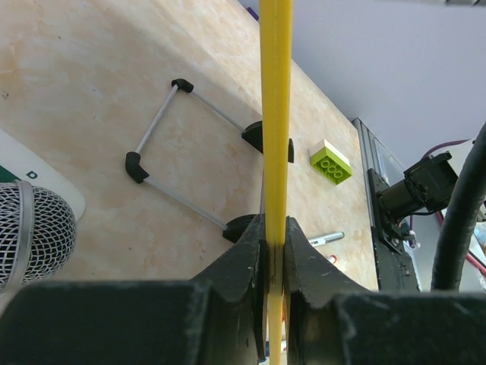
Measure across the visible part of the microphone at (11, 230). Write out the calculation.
Physical size ~ 4.6 cm
Edges: (11, 182), (11, 288)
Size in the image = 288 - 182 = 106 px
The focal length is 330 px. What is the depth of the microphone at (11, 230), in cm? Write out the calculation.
Distance from the camera = focal length * physical size / size in the image = 330 * 4.6 / 106 = 14.3 cm
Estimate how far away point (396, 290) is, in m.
0.487
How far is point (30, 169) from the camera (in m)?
0.202
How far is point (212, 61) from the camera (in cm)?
44.9
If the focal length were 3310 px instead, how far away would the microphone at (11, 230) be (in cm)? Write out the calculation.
Distance from the camera = focal length * physical size / size in the image = 3310 * 4.6 / 106 = 143.6 cm
